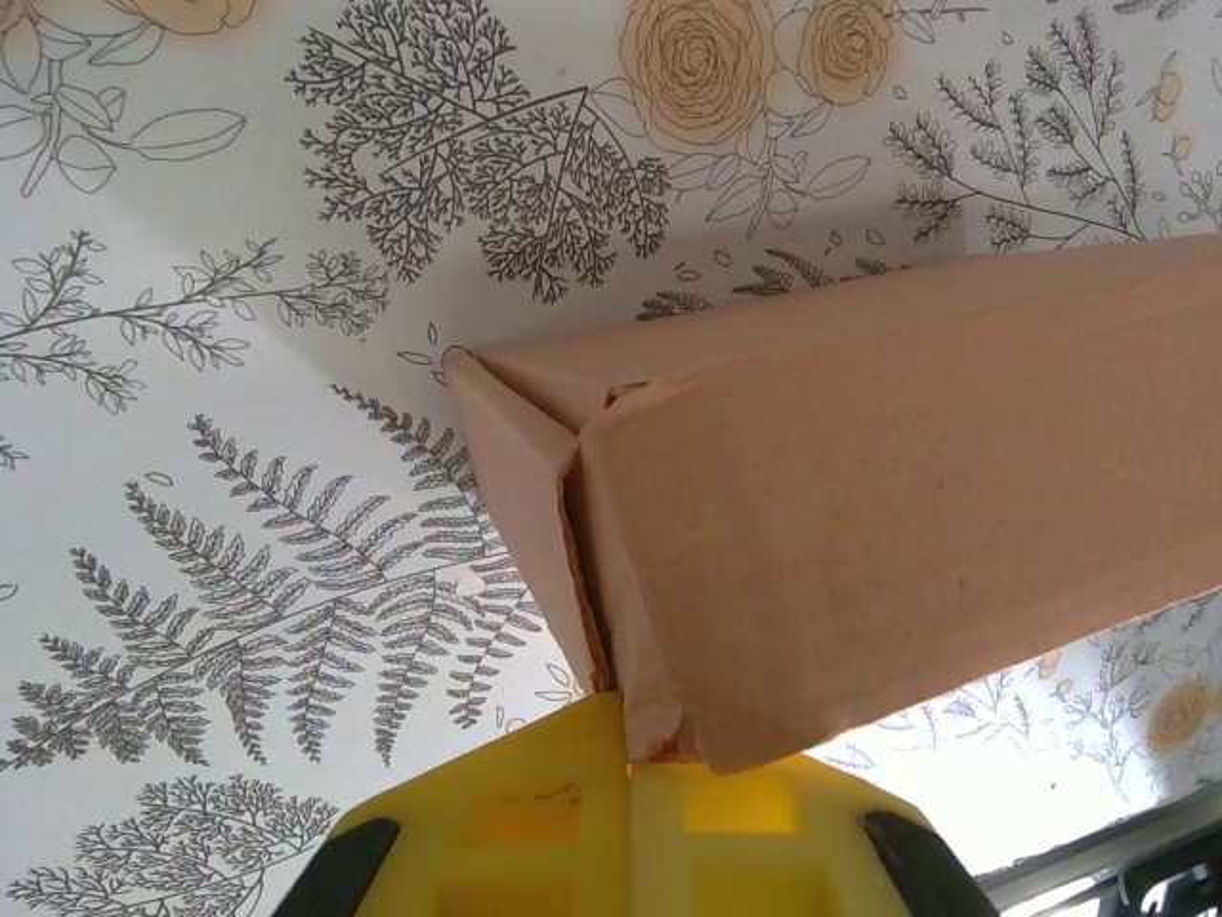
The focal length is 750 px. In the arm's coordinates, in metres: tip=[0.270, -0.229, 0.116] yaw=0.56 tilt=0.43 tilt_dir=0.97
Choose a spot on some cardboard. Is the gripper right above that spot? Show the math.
Cardboard: pixel (787, 516)
Spot straight below the gripper: (467, 495)
Error right in the picture ≈ 0.015 m
Error up in the picture ≈ 0.030 m (as if seen from straight overhead; perspective puts the point's pixel below the landing spot)
Picture right, in the arm's axes = (cos(yaw), sin(yaw)) = (cos(0.56), sin(0.56)) = (0.847, 0.531)
Picture up, in the arm's axes = (-sin(yaw), cos(yaw)) = (-0.531, 0.847)
Move = error right × picture right + error up × picture up = 0.015 × (0.847, 0.531) + 0.030 × (-0.531, 0.847) = (-0.003, 0.033) m
Goal = tip + move = (0.270, -0.229) + (-0.003, 0.033) = (0.267, -0.196) m
Length of the move = √((-0.003)² + 0.033²) = 0.033 m
Lined up (within 0.02 m)? 0.033 ≥ 0.02, so no
